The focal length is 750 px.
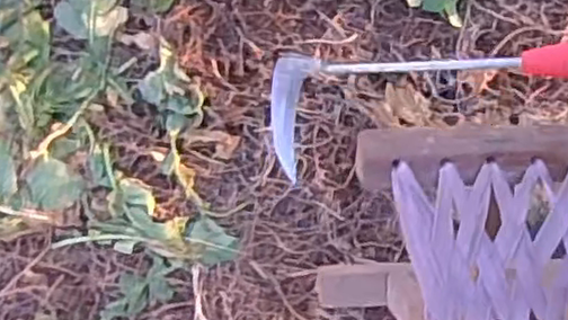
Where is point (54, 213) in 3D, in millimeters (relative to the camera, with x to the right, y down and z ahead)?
(-362, 83, 1228)

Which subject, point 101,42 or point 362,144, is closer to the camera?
point 362,144

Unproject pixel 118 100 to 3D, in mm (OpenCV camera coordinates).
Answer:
(-270, -98, 1257)

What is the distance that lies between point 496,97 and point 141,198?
1.956 ft

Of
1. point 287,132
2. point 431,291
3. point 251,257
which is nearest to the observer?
point 431,291

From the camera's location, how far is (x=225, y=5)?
1.26 m

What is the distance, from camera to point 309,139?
1.23 m

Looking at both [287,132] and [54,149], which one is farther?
[54,149]

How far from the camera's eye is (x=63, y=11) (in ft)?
4.16

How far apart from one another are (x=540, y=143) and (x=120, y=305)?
2.846 feet

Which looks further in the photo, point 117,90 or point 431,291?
point 117,90

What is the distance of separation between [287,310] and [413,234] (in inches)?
29.94

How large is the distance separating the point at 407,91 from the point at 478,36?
0.512ft

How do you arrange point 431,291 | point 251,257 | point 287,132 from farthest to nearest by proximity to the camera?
point 251,257
point 287,132
point 431,291

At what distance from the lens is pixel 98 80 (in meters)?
1.26

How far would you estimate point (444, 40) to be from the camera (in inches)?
48.62

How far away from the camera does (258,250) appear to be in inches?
47.66

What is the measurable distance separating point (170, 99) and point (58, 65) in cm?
20.1

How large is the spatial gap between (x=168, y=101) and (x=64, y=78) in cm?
18.2

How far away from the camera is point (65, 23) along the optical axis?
4.148ft

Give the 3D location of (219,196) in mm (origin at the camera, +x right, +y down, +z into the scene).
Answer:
(-104, 59, 1238)

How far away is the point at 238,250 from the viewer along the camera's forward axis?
1213 mm

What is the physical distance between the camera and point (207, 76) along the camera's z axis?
123.6cm
